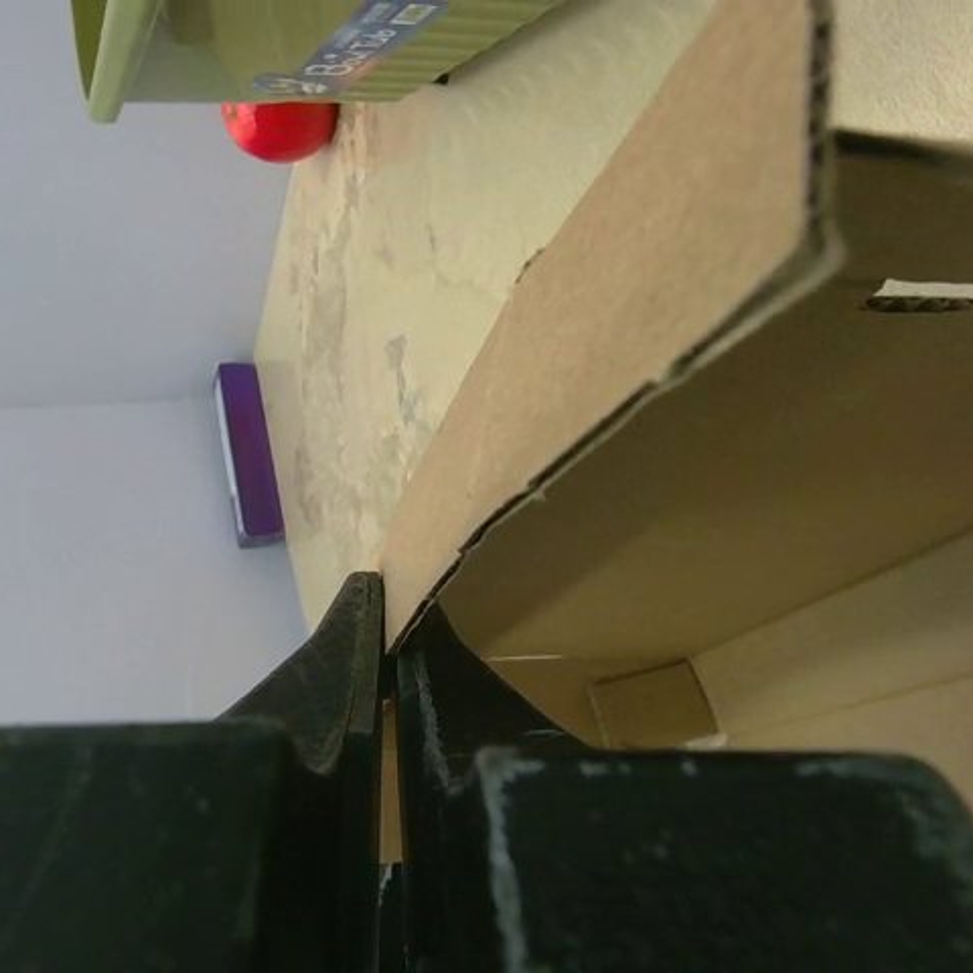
> Which object is farther from the gripper's fingertips in 3D space, the green basket at [142, 49] or the blue label at [313, 80]?
the blue label
> When the box at [718, 495] is moved to the blue label at [313, 80], does it go right or left in the photo?
left
> Would carrying the box at [718, 495] to the green basket at [142, 49] move it farther from the camera or closer to the camera?
farther
> Toward the green basket at [142, 49] in the image: is the box at [718, 495] moved up or down?
up
